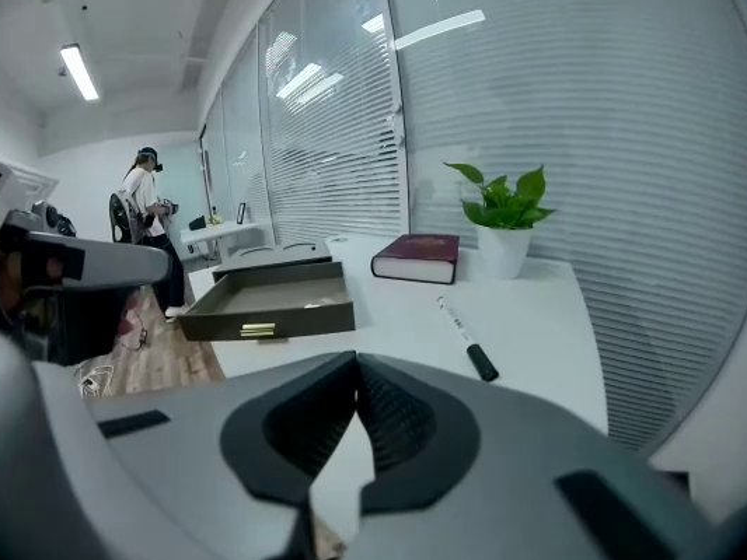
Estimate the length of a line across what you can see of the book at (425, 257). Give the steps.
Actual size ≈ 15.1 cm
Opposite edges: (378, 253), (456, 260)
Size in the image = √((456 − 378)² + (260 − 253)²) = 78 px
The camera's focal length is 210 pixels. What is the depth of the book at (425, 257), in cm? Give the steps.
Distance from the camera = focal length × actual size / size in the image = 210 × 15.1 / 78 = 40.7 cm
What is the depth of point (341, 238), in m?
0.819
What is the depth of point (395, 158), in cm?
65.7
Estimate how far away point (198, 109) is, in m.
2.605
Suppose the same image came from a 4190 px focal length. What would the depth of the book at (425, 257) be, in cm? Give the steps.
Distance from the camera = focal length × actual size / size in the image = 4190 × 15.1 / 78 = 811.1 cm
